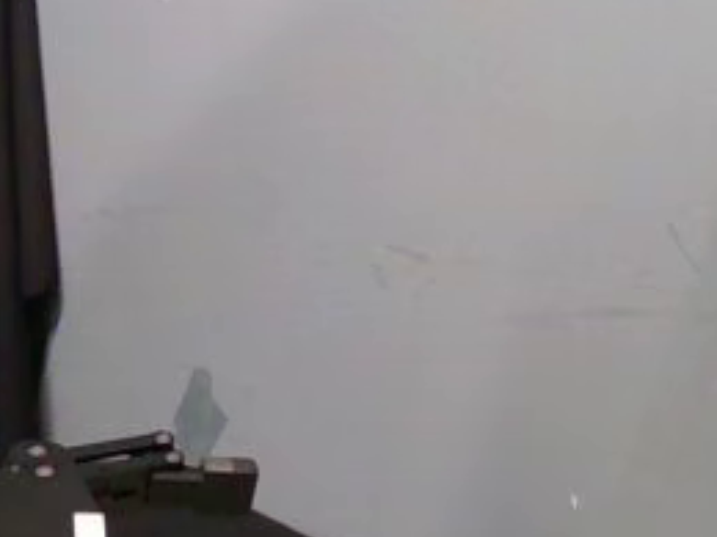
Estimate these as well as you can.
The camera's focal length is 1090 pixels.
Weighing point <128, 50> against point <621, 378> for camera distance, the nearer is point <621, 378>.
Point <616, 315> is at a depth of 0.508 m.
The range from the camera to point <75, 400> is 0.943 m.
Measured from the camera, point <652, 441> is 0.494 m away.
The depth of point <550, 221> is 0.536 m.
